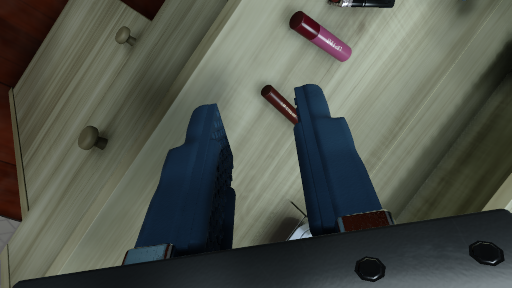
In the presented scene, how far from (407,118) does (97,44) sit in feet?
1.571

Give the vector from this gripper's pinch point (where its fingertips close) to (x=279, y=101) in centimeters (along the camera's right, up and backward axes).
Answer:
(1.8, 2.9, -17.0)

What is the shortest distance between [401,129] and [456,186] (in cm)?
15.9

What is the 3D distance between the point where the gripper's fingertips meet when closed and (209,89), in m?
0.151

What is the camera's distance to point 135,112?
13.62 inches

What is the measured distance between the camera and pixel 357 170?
0.307 feet

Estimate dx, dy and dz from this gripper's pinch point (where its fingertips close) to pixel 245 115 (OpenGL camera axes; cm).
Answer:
(-1.2, 1.7, -17.3)

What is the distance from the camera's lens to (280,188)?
0.398m

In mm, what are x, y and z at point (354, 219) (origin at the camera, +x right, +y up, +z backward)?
(21, -16, -79)

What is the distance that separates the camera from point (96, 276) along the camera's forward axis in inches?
2.77

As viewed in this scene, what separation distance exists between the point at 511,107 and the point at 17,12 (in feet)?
3.218

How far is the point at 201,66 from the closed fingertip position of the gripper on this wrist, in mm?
145

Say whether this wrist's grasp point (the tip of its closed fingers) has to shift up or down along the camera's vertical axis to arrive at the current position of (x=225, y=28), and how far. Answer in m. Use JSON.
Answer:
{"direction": "up", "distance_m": 0.079}

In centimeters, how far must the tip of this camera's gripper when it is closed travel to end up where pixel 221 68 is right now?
15.0

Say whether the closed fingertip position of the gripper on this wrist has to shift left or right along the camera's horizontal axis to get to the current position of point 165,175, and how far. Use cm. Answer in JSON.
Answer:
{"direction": "left", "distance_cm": 3.0}

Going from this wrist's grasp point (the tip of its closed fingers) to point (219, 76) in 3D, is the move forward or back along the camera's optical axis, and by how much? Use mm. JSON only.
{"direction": "forward", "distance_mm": 140}

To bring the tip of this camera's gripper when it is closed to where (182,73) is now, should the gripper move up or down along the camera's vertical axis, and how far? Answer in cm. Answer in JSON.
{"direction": "up", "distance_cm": 4.7}

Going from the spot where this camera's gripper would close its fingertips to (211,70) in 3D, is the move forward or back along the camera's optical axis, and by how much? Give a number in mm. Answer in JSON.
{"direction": "forward", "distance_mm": 134}

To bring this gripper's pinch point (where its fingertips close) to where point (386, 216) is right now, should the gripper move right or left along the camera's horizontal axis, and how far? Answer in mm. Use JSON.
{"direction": "right", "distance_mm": 25}

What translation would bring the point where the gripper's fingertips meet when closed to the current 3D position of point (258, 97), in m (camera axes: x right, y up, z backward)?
(0.000, 0.033, -0.171)
